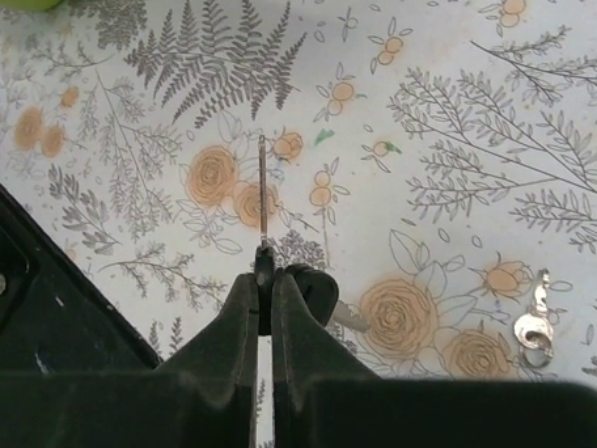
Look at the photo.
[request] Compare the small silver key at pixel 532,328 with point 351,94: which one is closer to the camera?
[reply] The small silver key at pixel 532,328 is in front.
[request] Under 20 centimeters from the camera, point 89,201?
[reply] nope
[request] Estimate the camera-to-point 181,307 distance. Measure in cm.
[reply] 32.1 centimeters, roughly.
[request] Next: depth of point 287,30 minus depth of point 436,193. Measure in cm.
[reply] It's 6.1 centimeters deeper.
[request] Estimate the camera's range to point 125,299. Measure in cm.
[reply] I'd estimate 34.5 centimeters.
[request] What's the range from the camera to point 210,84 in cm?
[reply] Maybe 34.1 centimeters.
